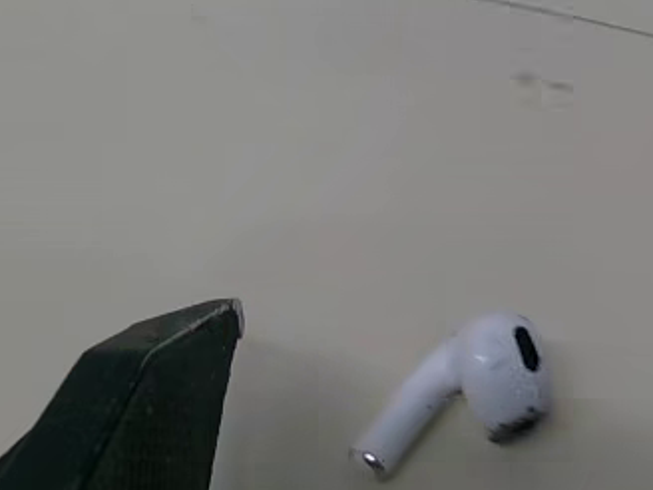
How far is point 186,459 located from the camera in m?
0.08

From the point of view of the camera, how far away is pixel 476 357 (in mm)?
123

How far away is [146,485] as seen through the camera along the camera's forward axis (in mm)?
73

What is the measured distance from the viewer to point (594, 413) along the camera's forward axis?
12.5 centimetres

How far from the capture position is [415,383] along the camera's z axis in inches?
5.01

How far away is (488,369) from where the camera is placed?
121 mm

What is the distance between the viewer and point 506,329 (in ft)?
0.41
